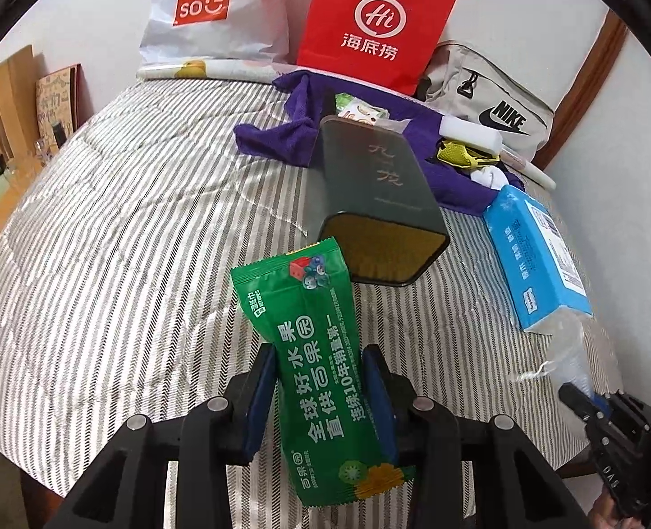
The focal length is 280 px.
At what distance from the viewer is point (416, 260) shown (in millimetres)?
176

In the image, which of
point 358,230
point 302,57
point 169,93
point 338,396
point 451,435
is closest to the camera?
point 451,435

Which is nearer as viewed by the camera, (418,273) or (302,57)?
(418,273)

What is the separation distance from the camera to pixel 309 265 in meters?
0.129

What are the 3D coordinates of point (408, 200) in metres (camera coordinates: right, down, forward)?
(0.050, -0.039, 0.159)

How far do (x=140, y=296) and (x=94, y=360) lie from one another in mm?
52

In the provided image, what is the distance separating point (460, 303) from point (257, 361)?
178mm

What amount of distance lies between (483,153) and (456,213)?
4.94 inches

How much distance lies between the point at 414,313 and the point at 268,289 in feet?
0.382

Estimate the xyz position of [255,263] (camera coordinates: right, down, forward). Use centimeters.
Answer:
(-3.4, -0.1, 13.2)

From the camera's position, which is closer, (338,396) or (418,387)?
(338,396)

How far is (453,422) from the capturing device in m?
0.065

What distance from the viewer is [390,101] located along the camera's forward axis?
1.215 ft

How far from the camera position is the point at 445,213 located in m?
0.281

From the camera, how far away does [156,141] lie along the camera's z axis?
0.232 m

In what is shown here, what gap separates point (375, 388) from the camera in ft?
0.313

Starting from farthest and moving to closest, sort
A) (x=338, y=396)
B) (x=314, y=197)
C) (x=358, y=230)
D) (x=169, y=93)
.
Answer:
(x=169, y=93) → (x=314, y=197) → (x=358, y=230) → (x=338, y=396)

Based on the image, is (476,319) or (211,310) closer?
(211,310)

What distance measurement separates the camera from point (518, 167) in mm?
465

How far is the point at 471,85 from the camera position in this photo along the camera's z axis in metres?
0.398

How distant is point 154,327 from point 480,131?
39.3 cm

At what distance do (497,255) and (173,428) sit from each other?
0.324m

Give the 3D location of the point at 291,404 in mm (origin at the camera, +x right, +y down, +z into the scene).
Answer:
(-14, 59, 107)
